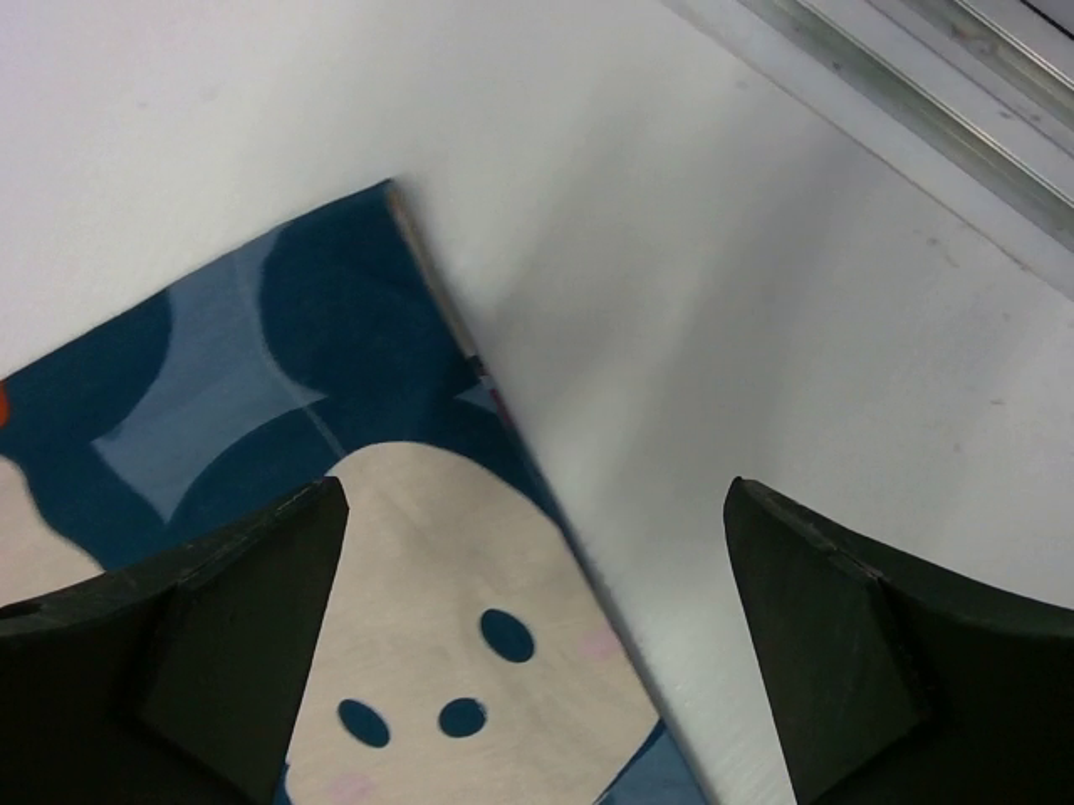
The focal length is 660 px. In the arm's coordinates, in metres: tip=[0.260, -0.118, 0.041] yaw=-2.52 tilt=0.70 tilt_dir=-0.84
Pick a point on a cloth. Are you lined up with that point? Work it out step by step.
Cloth: at (304, 386)
Spot straight below the gripper: (547, 450)
Error right in the picture ≈ -0.070 m
Error up in the picture ≈ 0.018 m
Picture right, in the arm's axes = (cos(yaw), sin(yaw)) = (cos(-2.52), sin(-2.52)) = (-0.813, -0.582)
Picture up, in the arm's axes = (-sin(yaw), cos(yaw)) = (0.582, -0.813)
Move = error right * picture right + error up * picture up = -0.070 * (-0.813, -0.582) + 0.018 * (0.582, -0.813) = (0.067, 0.026) m
Goal = tip + move = (0.260, -0.118) + (0.067, 0.026) = (0.327, -0.092) m
Distance to move = sqrt(0.067^2 + 0.026^2) = 0.072 m
Lined up (within 0.02 m)? 0.072 >= 0.02, so no
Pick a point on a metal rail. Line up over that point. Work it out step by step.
Metal rail: at (940, 84)
Spot straight below the gripper: (547, 450)
Error right in the picture ≈ 0.107 m
Error up in the picture ≈ 0.100 m
Picture right, in the arm's axes = (cos(yaw), sin(yaw)) = (cos(-2.52), sin(-2.52)) = (-0.813, -0.582)
Picture up, in the arm's axes = (-sin(yaw), cos(yaw)) = (0.582, -0.813)
Move = error right * picture right + error up * picture up = 0.107 * (-0.813, -0.582) + 0.100 * (0.582, -0.813) = (-0.029, -0.144) m
Goal = tip + move = (0.260, -0.118) + (-0.029, -0.144) = (0.231, -0.262) m
Distance to move = sqrt((-0.029)^2 + (-0.144)^2) = 0.147 m
Lined up already (within 0.02 m)? 0.147 >= 0.02, so no
